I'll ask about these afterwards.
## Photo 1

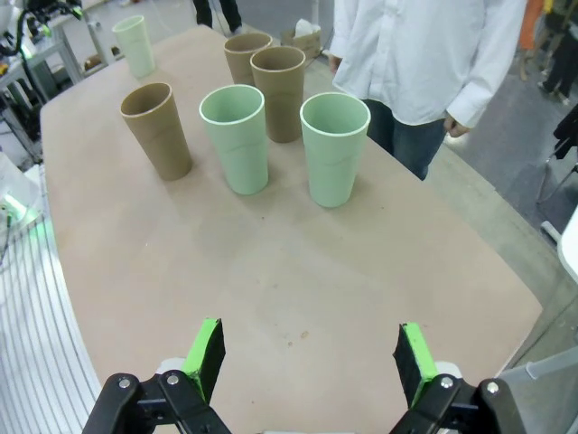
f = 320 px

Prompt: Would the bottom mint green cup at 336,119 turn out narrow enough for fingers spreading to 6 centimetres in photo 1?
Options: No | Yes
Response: No

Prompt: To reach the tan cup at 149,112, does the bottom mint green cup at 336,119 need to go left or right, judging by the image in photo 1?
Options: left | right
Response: left

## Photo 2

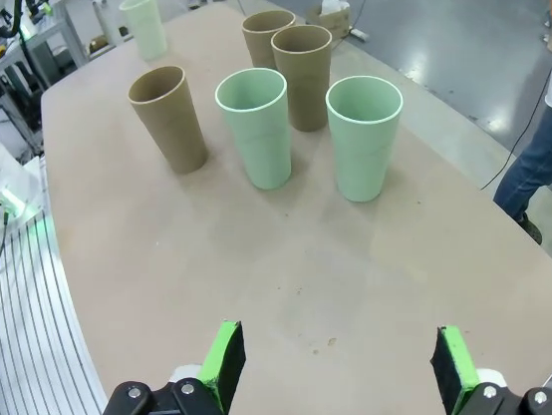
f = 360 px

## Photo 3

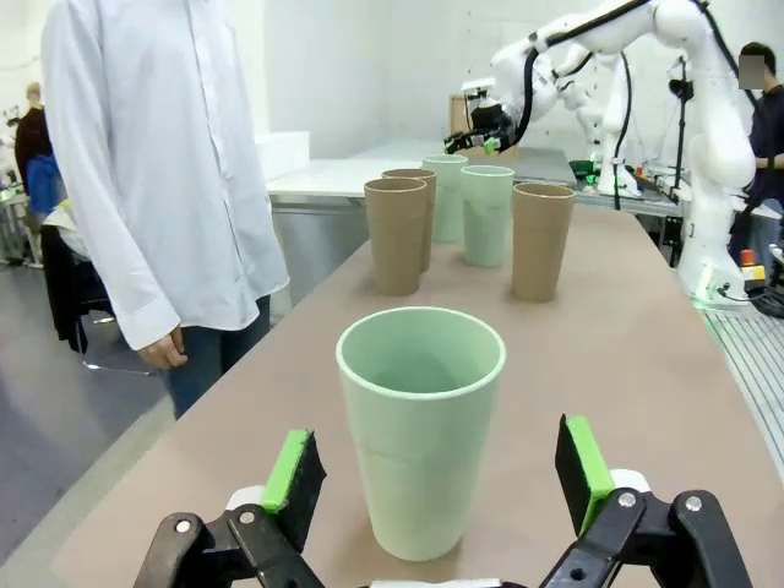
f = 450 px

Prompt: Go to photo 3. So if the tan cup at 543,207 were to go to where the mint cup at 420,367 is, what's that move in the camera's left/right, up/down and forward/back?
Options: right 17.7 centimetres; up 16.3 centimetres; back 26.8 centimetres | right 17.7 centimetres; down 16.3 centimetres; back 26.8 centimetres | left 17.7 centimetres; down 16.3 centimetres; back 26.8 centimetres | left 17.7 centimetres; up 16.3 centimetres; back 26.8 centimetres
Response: left 17.7 centimetres; down 16.3 centimetres; back 26.8 centimetres

